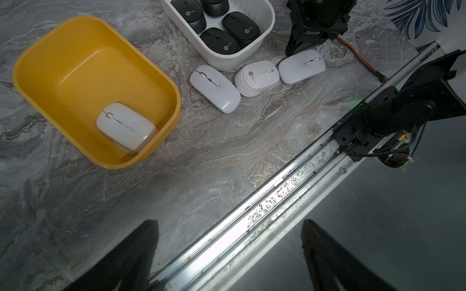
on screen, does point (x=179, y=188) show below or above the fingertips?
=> Above.
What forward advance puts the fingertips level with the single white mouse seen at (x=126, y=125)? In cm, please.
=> 19.7 centimeters.
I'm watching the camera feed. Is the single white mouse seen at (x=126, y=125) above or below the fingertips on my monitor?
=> Above.
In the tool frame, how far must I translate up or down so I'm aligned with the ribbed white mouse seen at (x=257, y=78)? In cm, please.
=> Up by 4.2 centimeters.
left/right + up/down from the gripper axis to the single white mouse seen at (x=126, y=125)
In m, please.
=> Left by 0.179 meters, down by 0.020 meters.
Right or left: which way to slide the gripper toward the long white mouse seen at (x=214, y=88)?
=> Left.
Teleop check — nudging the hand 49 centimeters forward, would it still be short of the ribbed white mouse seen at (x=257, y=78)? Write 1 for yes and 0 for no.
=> 0
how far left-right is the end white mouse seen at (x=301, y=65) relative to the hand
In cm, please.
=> Right by 15.8 centimeters.
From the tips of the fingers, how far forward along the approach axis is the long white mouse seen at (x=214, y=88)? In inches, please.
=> 10.4 inches.
